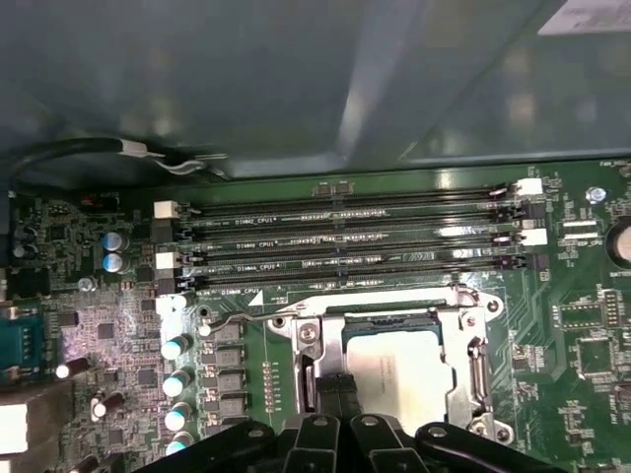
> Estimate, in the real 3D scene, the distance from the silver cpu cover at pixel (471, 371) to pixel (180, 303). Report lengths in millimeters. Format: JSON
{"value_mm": 125}
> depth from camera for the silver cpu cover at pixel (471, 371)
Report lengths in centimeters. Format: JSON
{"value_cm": 16}
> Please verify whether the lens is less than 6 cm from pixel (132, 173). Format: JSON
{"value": false}
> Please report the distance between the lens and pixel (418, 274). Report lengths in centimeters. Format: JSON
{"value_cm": 17}
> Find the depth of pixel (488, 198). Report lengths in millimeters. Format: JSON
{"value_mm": 171}
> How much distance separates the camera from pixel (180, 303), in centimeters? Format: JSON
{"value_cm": 16}
